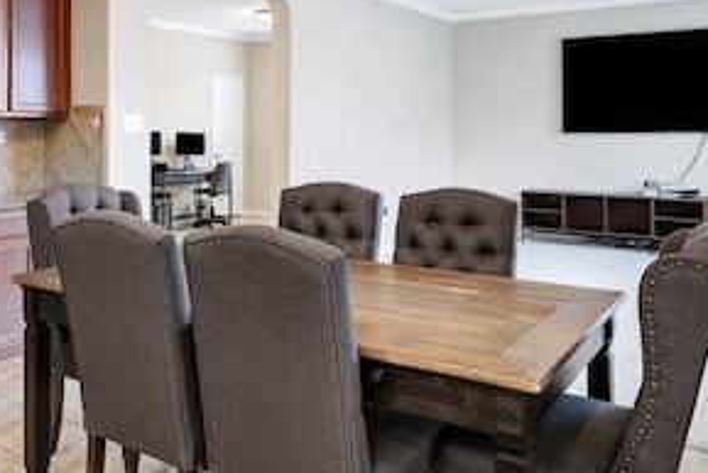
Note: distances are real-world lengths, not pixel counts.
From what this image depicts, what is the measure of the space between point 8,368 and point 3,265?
55 centimetres

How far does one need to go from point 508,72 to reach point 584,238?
2.03 meters

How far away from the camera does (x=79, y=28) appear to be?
13.4ft

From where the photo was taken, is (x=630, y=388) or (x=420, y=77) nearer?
(x=630, y=388)

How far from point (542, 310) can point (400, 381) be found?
25.3 inches

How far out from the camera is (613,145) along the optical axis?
8.05 m

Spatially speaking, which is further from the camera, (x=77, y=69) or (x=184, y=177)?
(x=184, y=177)

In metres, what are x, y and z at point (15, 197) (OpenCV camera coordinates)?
(-2.03, -0.23, 4.09)

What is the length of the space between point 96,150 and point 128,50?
0.63 m

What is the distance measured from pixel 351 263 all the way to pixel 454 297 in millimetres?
646

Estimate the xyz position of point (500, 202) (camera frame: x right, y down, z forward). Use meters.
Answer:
(0.56, -0.15, 2.93)

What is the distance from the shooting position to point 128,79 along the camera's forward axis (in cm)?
409

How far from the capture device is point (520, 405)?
169 cm

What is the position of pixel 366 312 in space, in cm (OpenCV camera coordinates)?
(2, 21, 215)

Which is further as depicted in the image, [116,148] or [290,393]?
[116,148]

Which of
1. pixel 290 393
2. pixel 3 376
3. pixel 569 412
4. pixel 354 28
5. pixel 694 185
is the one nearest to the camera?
pixel 290 393

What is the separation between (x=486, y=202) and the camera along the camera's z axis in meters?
2.96

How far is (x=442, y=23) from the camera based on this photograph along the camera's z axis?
8333 mm

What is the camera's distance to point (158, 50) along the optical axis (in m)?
8.65

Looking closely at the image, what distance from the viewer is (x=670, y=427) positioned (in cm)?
178

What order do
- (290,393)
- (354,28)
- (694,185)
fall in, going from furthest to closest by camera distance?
(694,185)
(354,28)
(290,393)

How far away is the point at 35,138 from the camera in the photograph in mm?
4384

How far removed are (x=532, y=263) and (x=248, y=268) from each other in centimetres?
544
